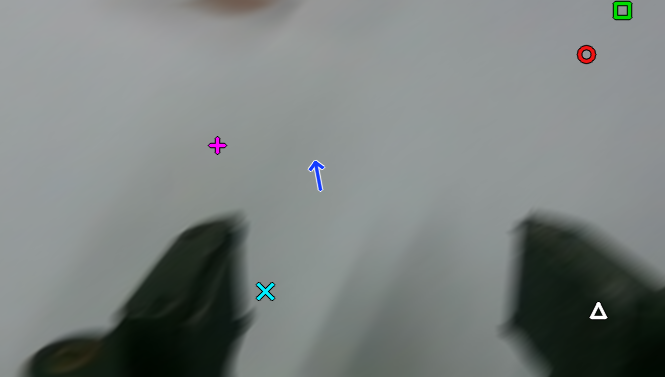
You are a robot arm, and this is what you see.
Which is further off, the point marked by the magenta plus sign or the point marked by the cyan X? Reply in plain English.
Looks like the point marked by the magenta plus sign.
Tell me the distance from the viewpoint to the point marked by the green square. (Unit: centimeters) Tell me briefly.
Around 16.6 cm.
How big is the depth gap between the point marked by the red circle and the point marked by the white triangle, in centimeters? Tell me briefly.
Close to 8.9 cm.
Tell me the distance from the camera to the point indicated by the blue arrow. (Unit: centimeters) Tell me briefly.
That's 15.9 cm.
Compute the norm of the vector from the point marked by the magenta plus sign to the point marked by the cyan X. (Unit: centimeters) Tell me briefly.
I get 5.1 cm.
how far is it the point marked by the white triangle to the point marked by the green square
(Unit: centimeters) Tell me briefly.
My estimate is 13.1 cm.
